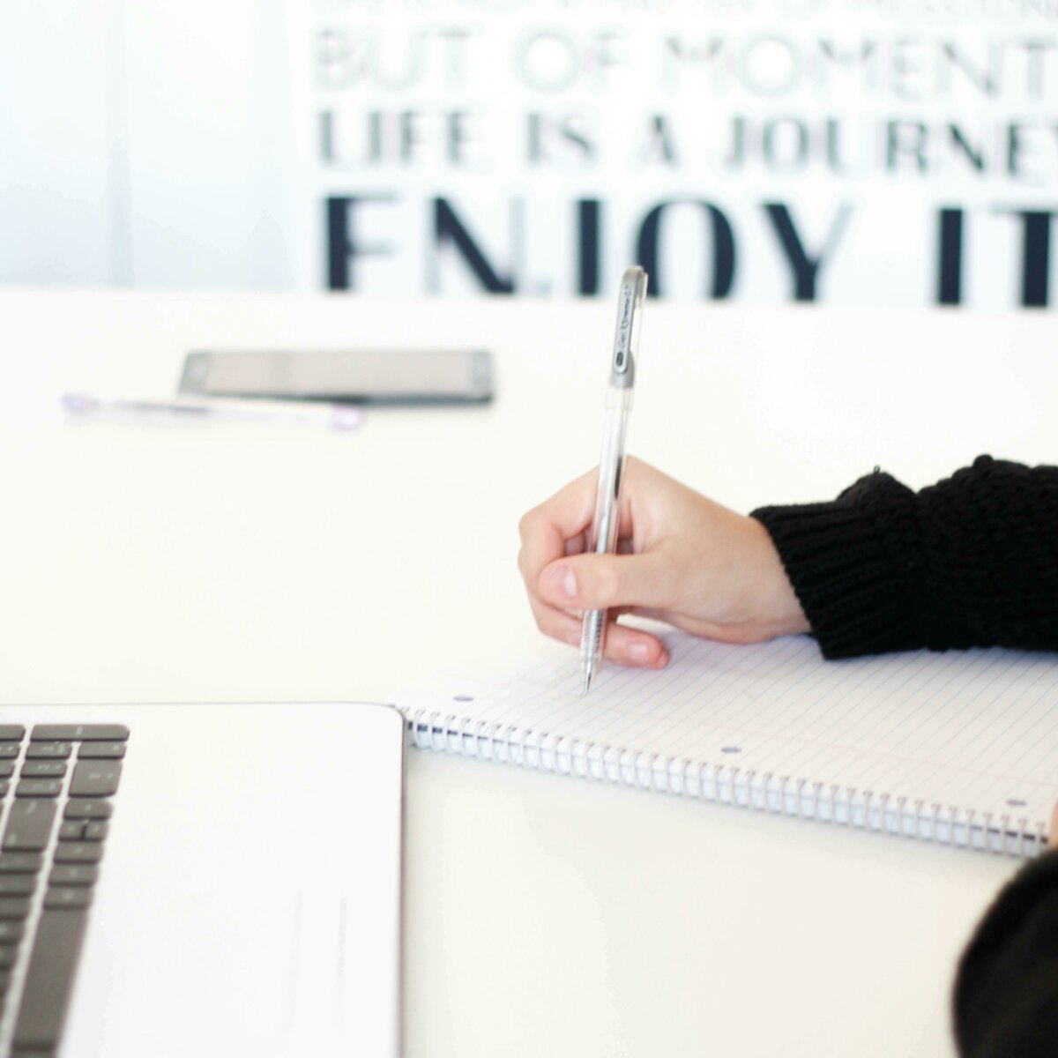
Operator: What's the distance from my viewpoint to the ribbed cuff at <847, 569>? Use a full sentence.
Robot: The ribbed cuff at <847, 569> sits 71.8cm from the camera.
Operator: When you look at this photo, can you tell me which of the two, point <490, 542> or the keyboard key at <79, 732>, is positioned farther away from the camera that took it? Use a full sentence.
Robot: Between point <490, 542> and the keyboard key at <79, 732>, the object deeper in the scene is point <490, 542>.
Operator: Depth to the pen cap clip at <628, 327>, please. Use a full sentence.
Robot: Relative to the camera, the pen cap clip at <628, 327> sits at a depth of 67.8cm.
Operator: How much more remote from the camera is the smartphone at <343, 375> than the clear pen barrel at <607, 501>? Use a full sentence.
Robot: The extra depth of the smartphone at <343, 375> over the clear pen barrel at <607, 501> is 31.5cm.
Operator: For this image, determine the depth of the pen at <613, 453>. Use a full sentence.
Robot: From where the picture was taken, the pen at <613, 453> is about 67.9cm away.
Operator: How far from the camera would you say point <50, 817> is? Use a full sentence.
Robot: The camera depth at point <50, 817> is 56.2cm.
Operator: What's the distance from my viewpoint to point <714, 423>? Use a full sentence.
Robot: As far as I can tell, point <714, 423> is 94.1cm from the camera.
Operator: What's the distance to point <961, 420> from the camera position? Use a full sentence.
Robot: Relative to the camera, point <961, 420> sits at a depth of 94.8cm.
